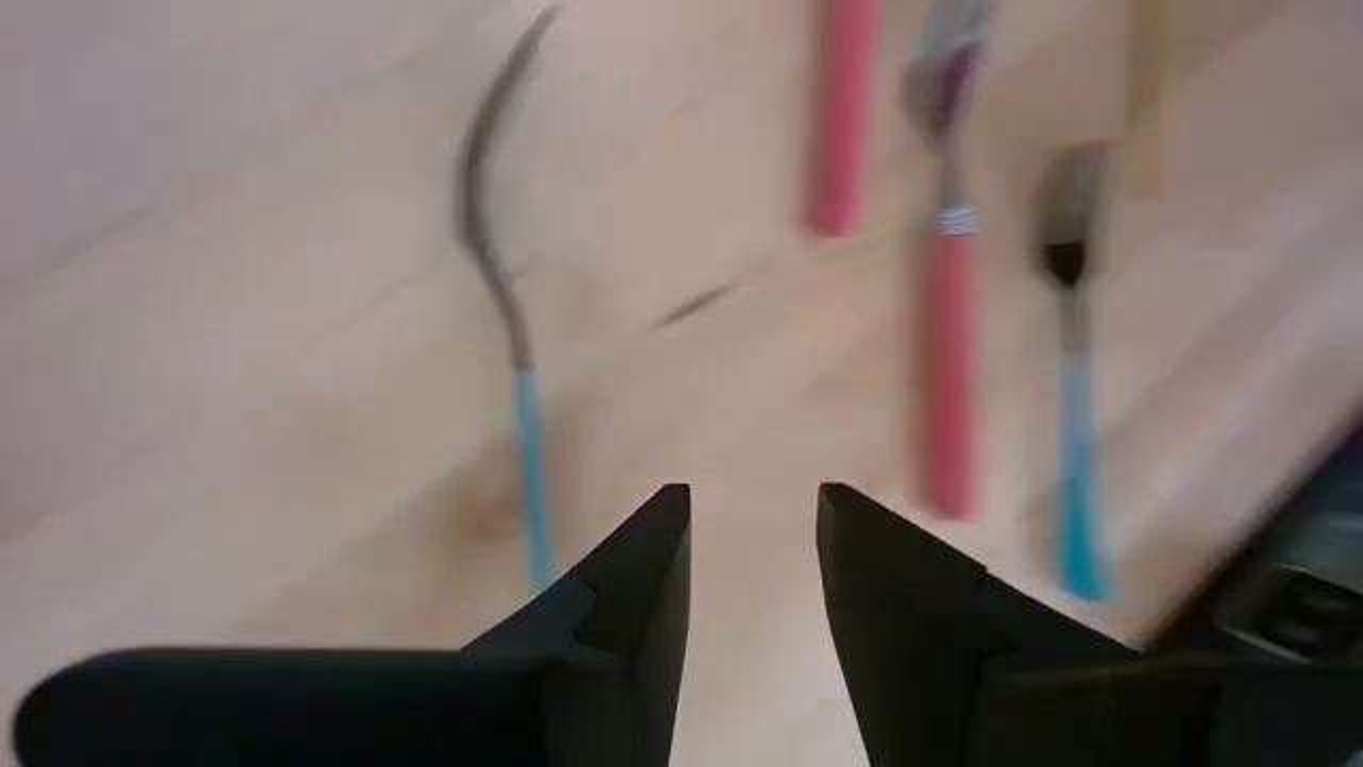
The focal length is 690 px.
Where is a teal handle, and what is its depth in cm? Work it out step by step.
Position in the image: (1087, 576)
Edges: (1065, 354), (1088, 598)
Apparent size = √((1088 − 1065)² + (598 − 354)²) = 245 px
Actual size ≈ 9.8 cm
Distance from the camera = focal length × actual size / apparent size = 690 × 9.8 / 245 = 27.6 cm
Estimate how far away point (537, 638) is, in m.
0.059
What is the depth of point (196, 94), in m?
0.162
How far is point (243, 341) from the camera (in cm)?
17.1
